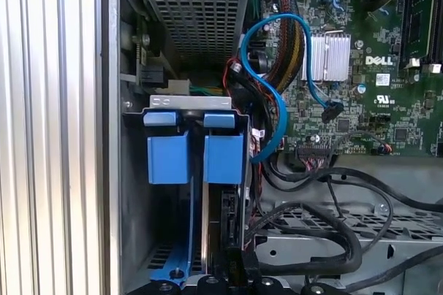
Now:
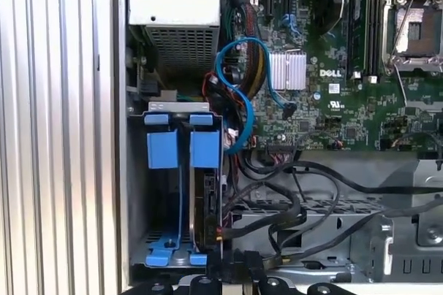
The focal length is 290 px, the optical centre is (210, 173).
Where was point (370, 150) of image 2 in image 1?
[424, 155]
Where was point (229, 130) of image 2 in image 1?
[254, 131]
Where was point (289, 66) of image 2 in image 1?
[329, 51]
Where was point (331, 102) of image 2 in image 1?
[378, 97]
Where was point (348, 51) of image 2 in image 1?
[403, 33]
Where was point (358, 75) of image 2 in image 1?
[417, 63]
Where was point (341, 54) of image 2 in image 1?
[394, 36]
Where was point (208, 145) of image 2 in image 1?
[228, 153]
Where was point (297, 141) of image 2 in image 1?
[334, 143]
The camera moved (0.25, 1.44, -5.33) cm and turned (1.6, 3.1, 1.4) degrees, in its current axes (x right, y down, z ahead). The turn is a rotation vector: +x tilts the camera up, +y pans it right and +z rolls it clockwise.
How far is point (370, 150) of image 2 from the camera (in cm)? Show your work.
Same point in image 1: (424, 155)
Lens distortion: small
Without the rotation = (424, 155) rotated by (-1.6, -3.1, -1.4) degrees = (400, 159)
Shift in x = 400 - 370 = 30 px
Pixels from centre = 400 - 210 = 190 px
Depth = (focal length × move right - pixels from centre × move ahead) / shift = (290 × 0.25 - 190 × (-5.33)) / 30 = (72.5 - (-1012.7)) / 30 = 1085.2 / 30 = 36.2 cm
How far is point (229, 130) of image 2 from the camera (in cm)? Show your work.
Same point in image 1: (254, 131)
Lens distortion: small
Without the rotation = (254, 131) rotated by (-1.6, -3.1, -1.4) degrees = (237, 139)
Shift in y = 139 - 130 = 9 px, too small to triangulate
Estimated depth ≈ 30.1 cm
